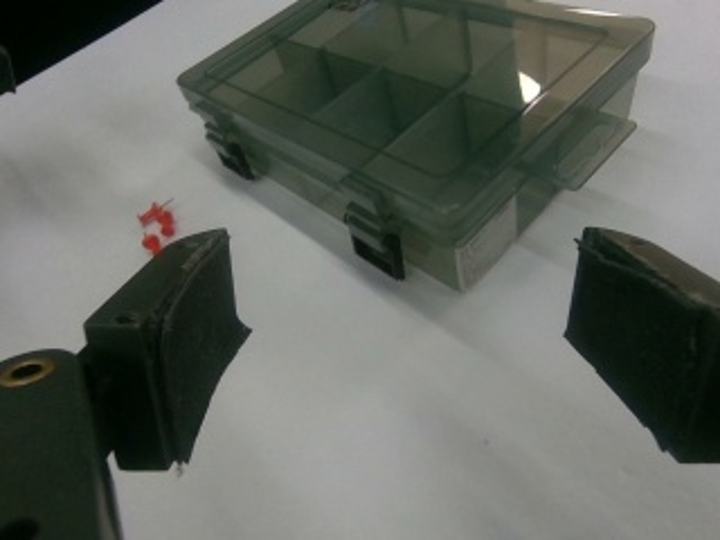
### Is pixel <174, 124> nearer the camera than pixel <471, 516>, or is it the reverse?
Pixel <471, 516>.

### distance camera pixel <388, 302>
A rough figure will do. Say it as you would aloud.
Twenty centimetres.

### distance camera pixel <300, 376>
A rough figure will do. Say it as you would aloud.
Nineteen centimetres.

### What's the z-distance of pixel <491, 253> from the camera? A rough figure will do. Say it as you would aloud.
Nineteen centimetres.

### What's the depth to pixel <698, 169>? A rough figure will do. Say it as you would aloud.
Twenty centimetres.

### What's the distance to pixel <275, 370> from the camera position? A rough figure will do. Say it as you would aloud.
Twenty centimetres.

